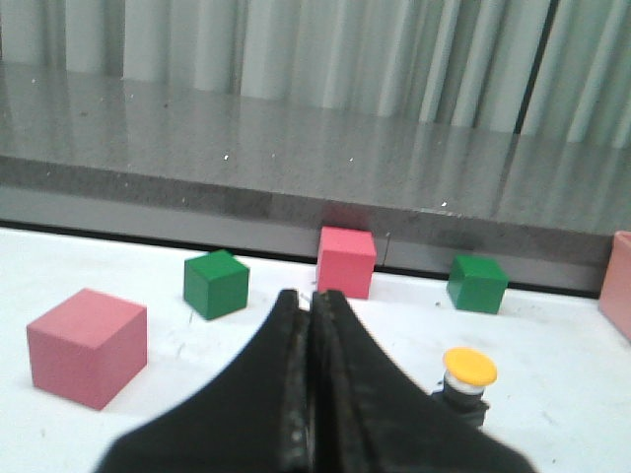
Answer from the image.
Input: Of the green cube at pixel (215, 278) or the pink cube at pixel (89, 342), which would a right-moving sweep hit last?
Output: The green cube.
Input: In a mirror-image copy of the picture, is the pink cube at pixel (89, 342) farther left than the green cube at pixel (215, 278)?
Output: No.
